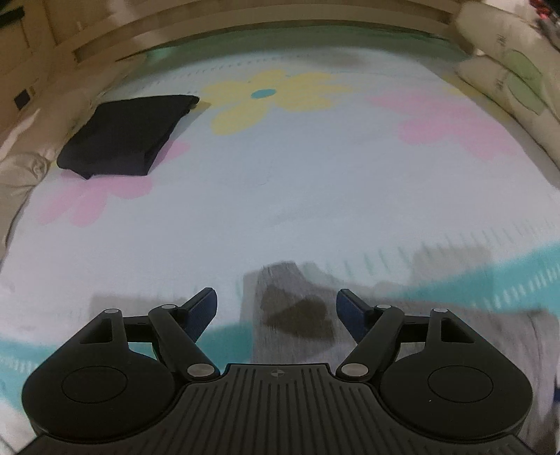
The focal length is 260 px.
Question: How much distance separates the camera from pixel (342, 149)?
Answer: 340 mm

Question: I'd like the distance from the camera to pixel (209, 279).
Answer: 239 mm

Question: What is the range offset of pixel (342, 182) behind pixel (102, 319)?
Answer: 225 mm

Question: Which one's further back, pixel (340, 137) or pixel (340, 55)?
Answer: Pixel (340, 55)

